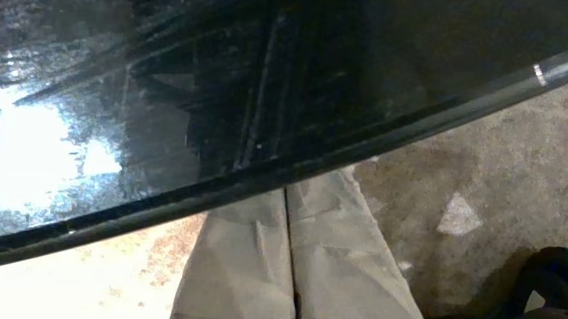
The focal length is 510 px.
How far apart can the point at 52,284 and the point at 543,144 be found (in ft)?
1.750

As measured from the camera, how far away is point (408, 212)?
0.543m

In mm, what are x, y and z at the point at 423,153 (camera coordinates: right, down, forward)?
(138, -6, 528)

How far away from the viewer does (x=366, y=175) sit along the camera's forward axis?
1.738 feet

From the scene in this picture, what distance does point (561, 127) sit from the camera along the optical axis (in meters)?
0.534

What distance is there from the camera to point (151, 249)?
0.529 meters

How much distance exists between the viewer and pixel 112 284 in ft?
1.756

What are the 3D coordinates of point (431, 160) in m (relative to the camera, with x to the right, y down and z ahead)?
(0.148, 0.001, 0.531)

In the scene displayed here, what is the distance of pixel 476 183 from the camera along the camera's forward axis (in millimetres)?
541

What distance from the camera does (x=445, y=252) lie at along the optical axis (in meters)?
0.557

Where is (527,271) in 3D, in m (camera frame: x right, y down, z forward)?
(0.246, 0.115, 0.547)

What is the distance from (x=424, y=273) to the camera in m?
0.562

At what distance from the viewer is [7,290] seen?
527mm
